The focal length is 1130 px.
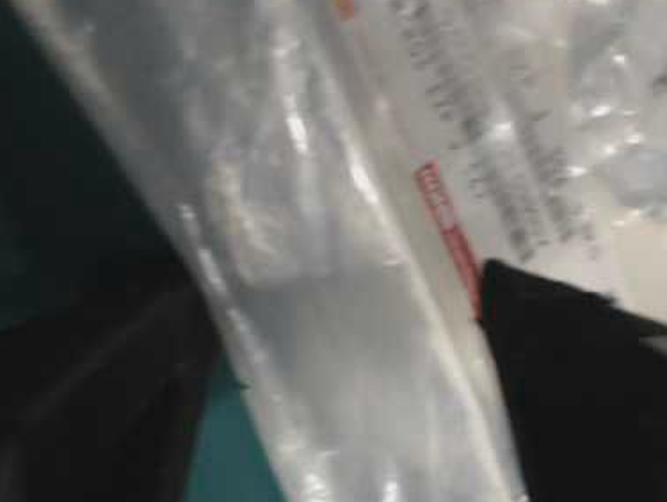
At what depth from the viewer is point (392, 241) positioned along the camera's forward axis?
0.148 metres

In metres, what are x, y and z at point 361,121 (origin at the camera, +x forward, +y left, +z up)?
(0.143, -0.004, 0.016)

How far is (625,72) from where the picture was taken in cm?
17.0

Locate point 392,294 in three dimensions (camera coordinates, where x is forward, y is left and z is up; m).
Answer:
(0.150, -0.008, -0.006)

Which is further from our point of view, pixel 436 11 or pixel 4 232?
pixel 436 11

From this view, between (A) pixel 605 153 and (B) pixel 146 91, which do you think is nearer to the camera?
(B) pixel 146 91

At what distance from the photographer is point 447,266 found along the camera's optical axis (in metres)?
0.154

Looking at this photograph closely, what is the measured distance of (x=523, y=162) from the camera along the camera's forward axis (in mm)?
160

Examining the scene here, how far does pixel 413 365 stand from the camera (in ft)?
0.505

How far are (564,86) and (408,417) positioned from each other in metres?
0.053

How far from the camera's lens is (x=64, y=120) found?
0.401 ft

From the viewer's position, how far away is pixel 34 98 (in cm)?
12.0

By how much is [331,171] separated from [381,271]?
0.051 ft

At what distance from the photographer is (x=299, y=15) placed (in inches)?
5.34

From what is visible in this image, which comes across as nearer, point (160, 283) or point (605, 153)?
point (160, 283)

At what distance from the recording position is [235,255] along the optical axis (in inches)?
5.40

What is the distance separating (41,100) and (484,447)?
0.268 feet

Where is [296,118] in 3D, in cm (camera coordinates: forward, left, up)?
(13.7, 0.5, 1.6)

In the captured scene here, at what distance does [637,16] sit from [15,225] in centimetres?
9.9

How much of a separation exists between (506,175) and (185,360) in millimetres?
51
